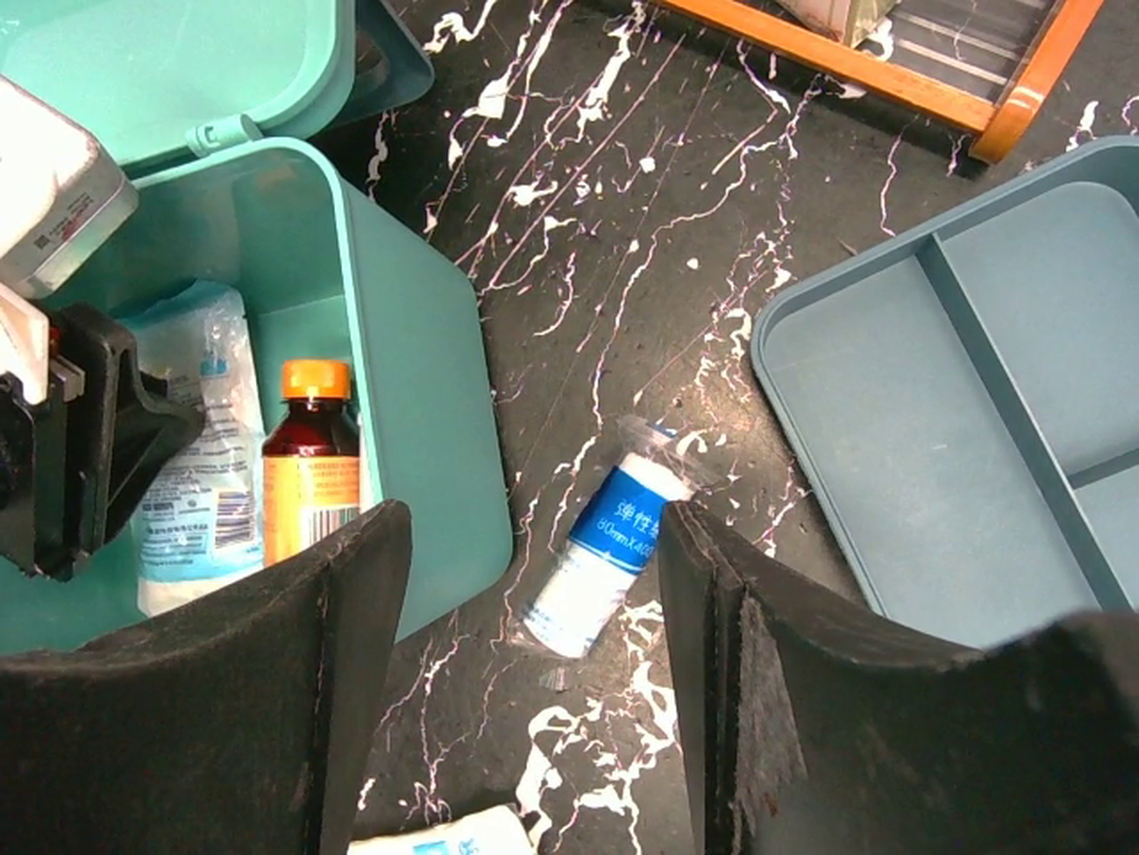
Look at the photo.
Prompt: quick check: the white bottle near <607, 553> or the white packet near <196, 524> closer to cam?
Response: white bottle

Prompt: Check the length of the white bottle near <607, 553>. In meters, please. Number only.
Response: 0.085

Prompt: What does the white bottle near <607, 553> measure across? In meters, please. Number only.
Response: 0.031

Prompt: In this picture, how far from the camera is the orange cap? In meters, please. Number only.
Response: 0.293

